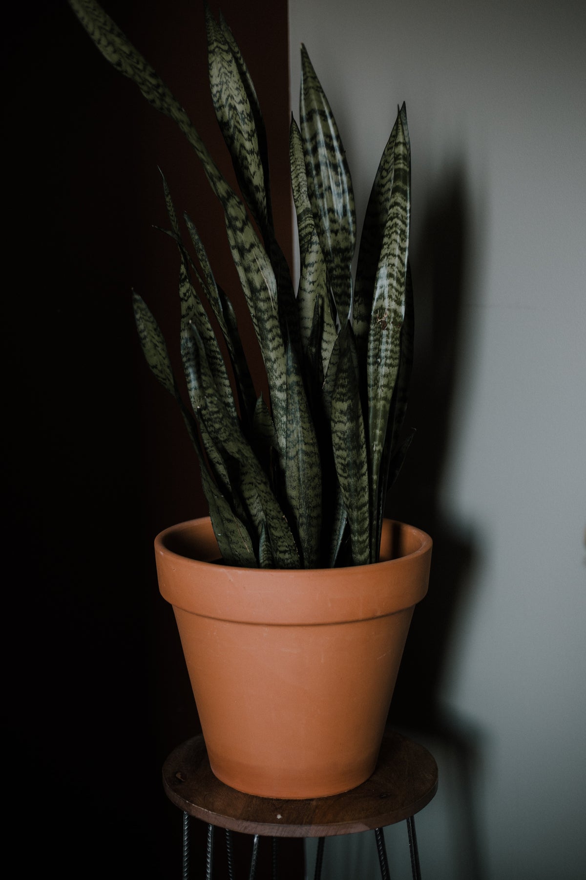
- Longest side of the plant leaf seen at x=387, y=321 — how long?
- 47.9 cm
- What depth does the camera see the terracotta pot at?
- 105.7 cm
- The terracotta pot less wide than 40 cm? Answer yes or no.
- Yes
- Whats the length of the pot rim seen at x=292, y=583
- 27.5 cm
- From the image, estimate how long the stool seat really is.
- 29.0 cm
